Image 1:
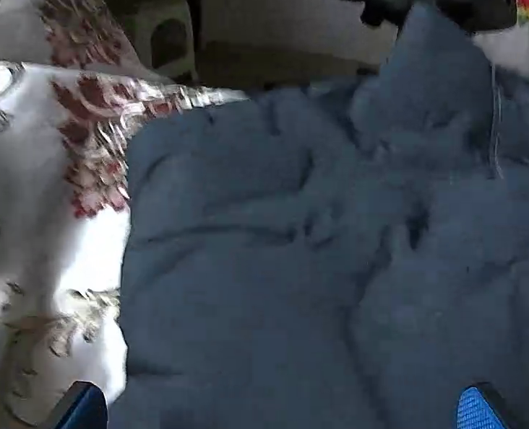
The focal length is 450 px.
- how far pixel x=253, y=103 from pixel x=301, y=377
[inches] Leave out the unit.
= 7.5
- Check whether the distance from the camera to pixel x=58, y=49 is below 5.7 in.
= No.
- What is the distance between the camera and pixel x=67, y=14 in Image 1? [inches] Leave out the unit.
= 15.2
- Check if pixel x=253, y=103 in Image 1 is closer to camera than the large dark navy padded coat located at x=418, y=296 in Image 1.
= No.
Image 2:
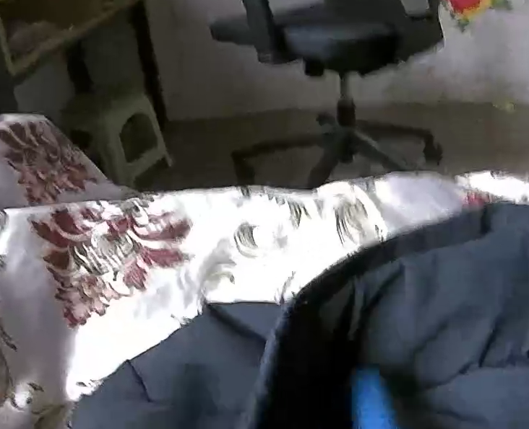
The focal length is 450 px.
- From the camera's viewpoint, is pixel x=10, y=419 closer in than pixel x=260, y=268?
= Yes.
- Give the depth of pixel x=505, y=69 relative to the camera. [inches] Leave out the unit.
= 67.2
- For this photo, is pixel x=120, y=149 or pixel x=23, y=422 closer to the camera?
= pixel x=23, y=422
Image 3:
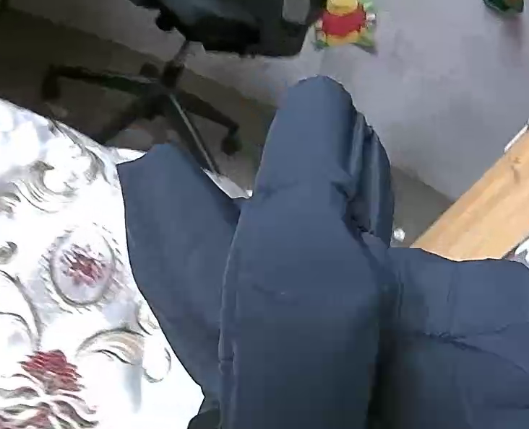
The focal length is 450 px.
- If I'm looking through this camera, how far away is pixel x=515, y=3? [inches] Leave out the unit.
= 64.7
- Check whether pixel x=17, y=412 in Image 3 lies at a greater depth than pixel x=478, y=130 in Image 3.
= No.
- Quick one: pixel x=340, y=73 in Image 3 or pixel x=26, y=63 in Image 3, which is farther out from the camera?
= pixel x=340, y=73 in Image 3
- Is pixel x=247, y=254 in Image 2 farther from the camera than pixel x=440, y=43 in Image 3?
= No.
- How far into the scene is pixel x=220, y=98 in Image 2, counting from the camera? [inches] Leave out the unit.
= 71.8
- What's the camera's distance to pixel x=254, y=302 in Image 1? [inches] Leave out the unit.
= 5.9
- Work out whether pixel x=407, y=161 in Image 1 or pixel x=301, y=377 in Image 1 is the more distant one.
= pixel x=407, y=161 in Image 1
